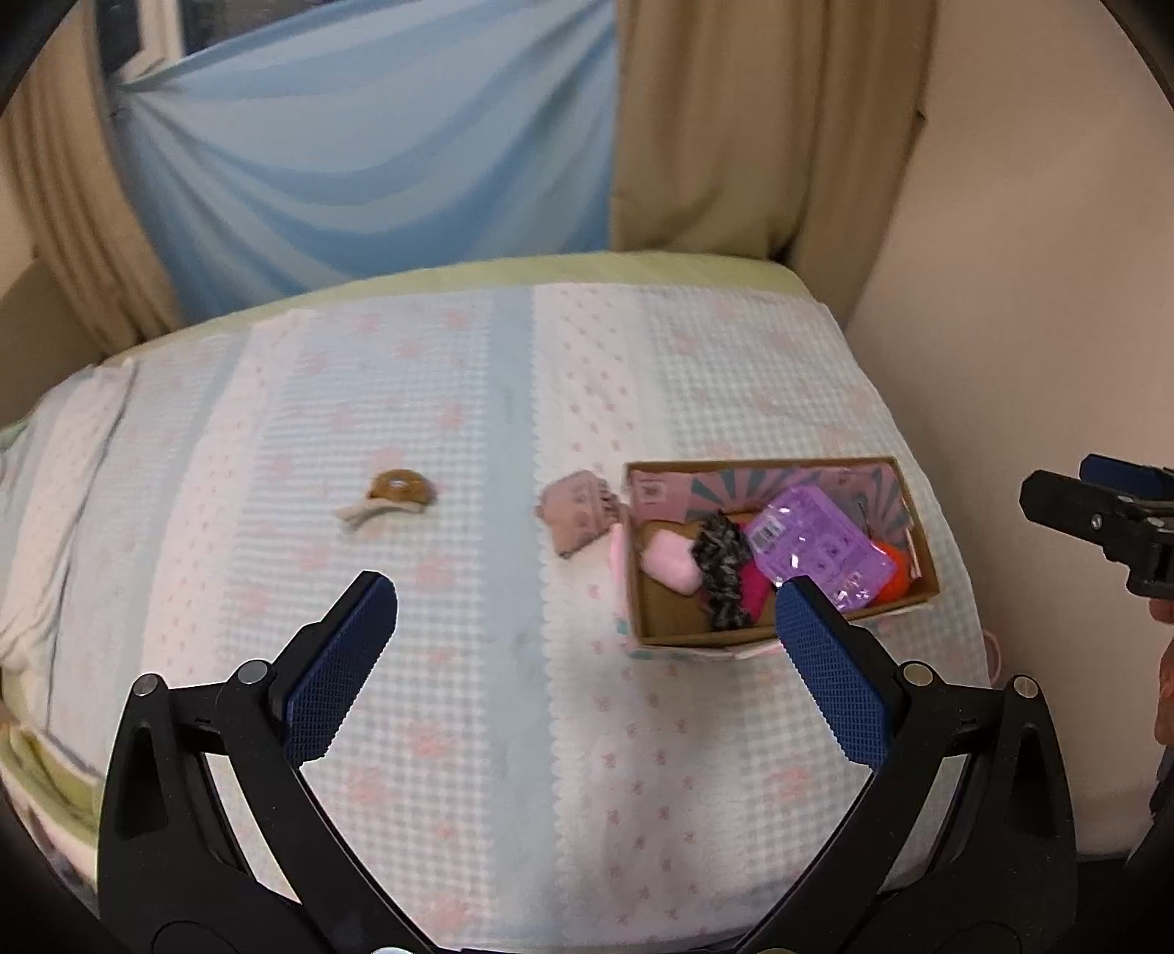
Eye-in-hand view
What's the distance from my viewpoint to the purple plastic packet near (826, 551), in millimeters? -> about 397 mm
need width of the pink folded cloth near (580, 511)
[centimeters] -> about 7.9 cm
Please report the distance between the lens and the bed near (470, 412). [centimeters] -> about 59.0 cm
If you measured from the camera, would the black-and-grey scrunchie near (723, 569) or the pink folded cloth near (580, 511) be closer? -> the black-and-grey scrunchie
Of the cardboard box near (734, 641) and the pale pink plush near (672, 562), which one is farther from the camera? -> the pale pink plush
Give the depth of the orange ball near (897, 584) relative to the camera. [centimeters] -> about 35.5 cm
